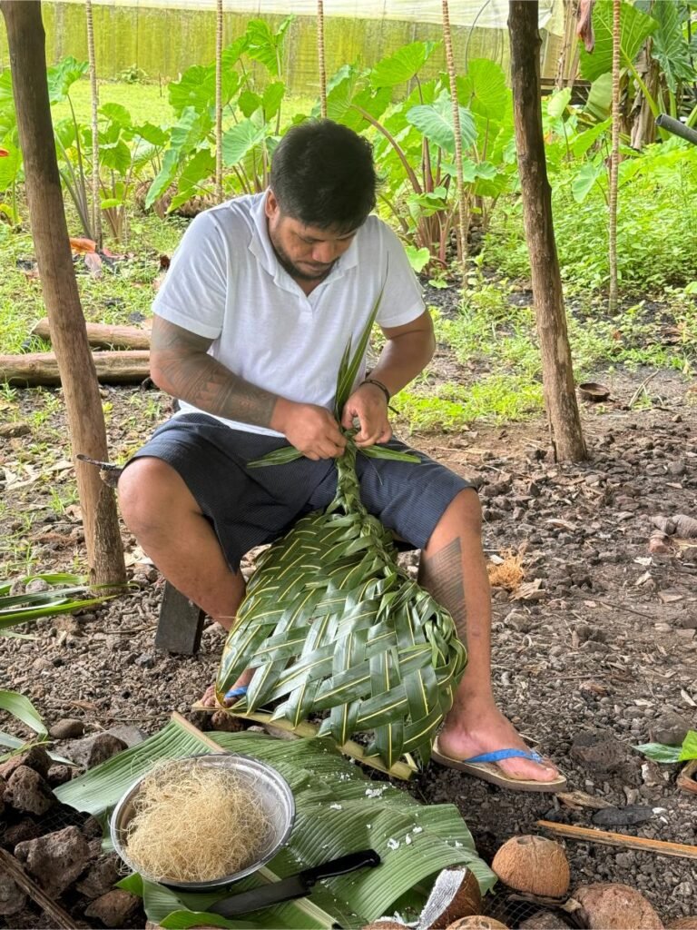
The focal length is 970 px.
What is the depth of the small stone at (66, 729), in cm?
224.2
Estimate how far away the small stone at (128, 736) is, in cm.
221.3
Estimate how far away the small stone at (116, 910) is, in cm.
165.8
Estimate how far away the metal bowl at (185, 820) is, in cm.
175.4
